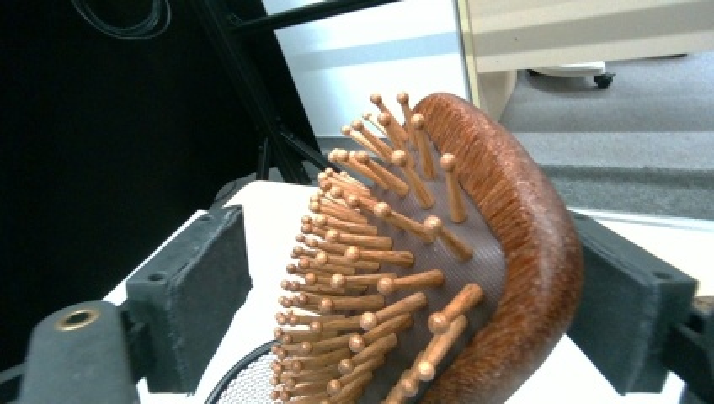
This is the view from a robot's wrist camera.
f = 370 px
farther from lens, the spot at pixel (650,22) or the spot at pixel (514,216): The spot at pixel (650,22)
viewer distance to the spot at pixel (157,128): 129.8cm
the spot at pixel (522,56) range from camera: 116.1cm
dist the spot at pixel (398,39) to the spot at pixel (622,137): 85.2cm
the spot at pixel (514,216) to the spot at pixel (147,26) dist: 145.1cm
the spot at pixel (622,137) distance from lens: 126.5cm
